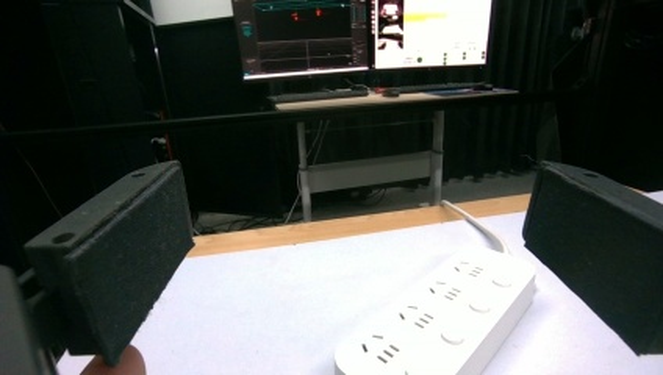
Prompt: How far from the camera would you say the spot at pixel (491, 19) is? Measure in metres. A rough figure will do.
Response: 1.75m

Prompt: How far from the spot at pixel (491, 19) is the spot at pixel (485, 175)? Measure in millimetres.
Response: 1405mm

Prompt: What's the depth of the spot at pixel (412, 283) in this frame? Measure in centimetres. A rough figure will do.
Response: 34cm

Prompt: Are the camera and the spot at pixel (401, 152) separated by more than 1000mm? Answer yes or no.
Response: Yes

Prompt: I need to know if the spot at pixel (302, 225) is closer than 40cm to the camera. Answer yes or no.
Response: No

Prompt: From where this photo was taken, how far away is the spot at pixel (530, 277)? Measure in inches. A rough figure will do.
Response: 12in

